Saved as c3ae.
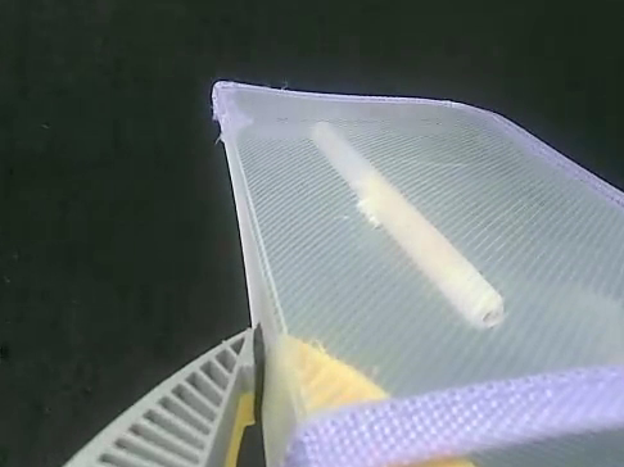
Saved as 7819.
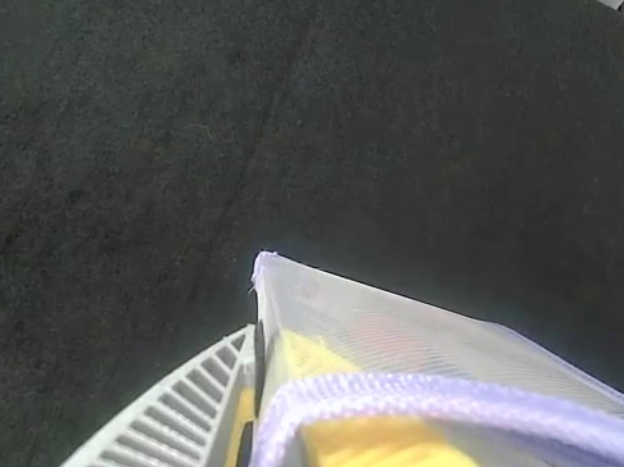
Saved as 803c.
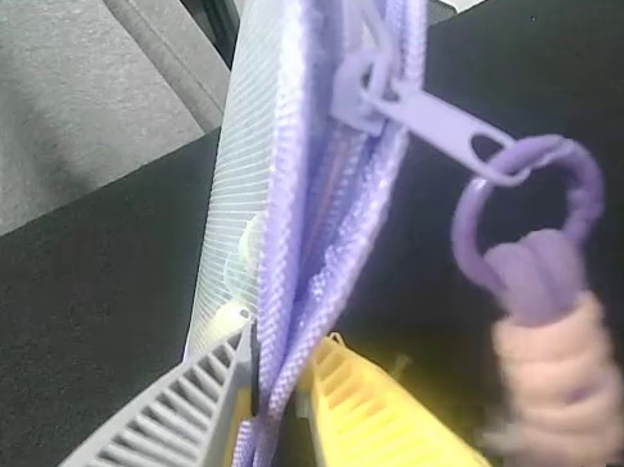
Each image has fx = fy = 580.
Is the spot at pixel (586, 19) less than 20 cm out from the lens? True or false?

false

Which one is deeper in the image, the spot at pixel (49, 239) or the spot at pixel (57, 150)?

the spot at pixel (57, 150)

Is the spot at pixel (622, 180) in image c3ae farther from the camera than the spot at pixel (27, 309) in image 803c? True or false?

false

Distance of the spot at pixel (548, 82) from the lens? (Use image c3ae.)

29.2 cm

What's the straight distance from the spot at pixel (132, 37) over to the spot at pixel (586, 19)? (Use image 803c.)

35.8 cm

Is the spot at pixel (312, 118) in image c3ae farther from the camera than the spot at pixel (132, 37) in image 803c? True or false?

false

